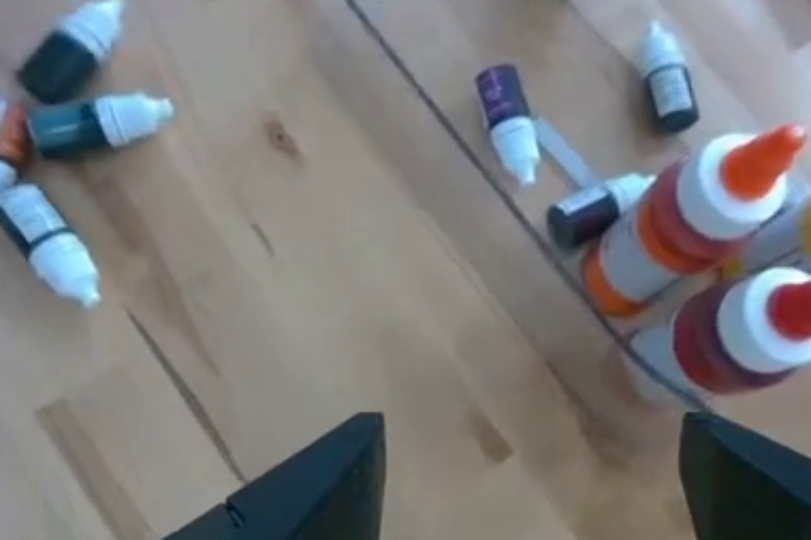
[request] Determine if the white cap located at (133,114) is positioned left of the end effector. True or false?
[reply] true
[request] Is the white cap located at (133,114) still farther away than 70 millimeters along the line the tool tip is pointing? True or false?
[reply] true
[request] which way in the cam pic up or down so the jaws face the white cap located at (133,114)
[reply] up
